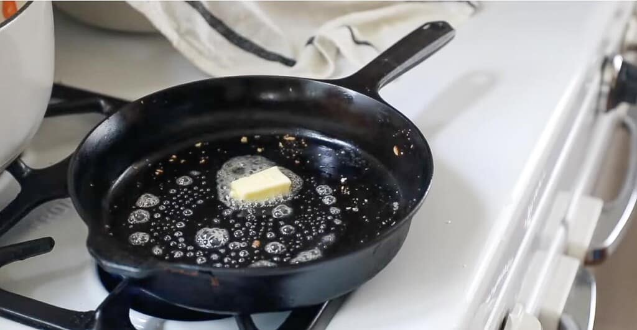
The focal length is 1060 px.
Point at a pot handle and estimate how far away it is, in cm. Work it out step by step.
Pixel: (399, 58)
Edges: (351, 88), (450, 26)
Size in pixels = √((450 − 351)² + (88 − 26)²) = 117 px
Real size ≈ 9.9 cm
Distance from the camera = focal length × real size / size in pixels = 1060 × 9.9 / 117 = 89.7 cm
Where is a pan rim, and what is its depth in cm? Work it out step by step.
Pixel: (242, 271)
Edges: (84, 222), (431, 174)
Size in pixels = √((431 − 84)² + (222 − 174)²) = 350 px
Real size ≈ 21.9 cm
Distance from the camera = focal length × real size / size in pixels = 1060 × 21.9 / 350 = 66.3 cm
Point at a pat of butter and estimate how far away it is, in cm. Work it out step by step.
Pixel: (260, 186)
Edges: (230, 191), (291, 181)
Size in pixels = √((291 − 230)² + (191 − 181)²) = 62 px
Real size ≈ 4.7 cm
Distance from the camera = focal length × real size / size in pixels = 1060 × 4.7 / 62 = 80.4 cm
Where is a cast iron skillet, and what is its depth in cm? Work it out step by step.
Pixel: (246, 114)
Edges: (89, 228), (412, 123)
Size in pixels = √((412 − 89)² + (228 − 123)²) = 340 px
Real size ≈ 26.9 cm
Distance from the camera = focal length × real size / size in pixels = 1060 × 26.9 / 340 = 83.9 cm
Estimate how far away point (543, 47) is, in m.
1.023
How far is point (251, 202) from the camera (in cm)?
79.3
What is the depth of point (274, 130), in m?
0.889
